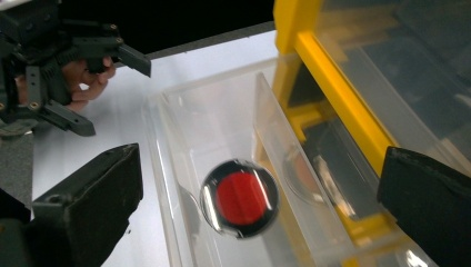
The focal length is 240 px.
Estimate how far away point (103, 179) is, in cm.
6.6
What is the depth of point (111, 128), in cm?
36.2
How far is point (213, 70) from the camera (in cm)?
42.3
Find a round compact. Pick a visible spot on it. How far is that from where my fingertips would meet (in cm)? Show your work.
Where the fingertips would meet: pixel (254, 147), depth ≈ 11.2 cm
Round compact: pixel (239, 197), depth ≈ 18.6 cm
Forward = object depth − fingertip depth = 18.6 − 11.2 = 7.4 cm
Right of the fingertips ≈ -0.6 cm
Down from the fingertips ≈ 4.3 cm
Straight-line distance = √(forward² + right² + down²) = √(7.4² + (-0.6)² + 4.3²) = 8.6 cm
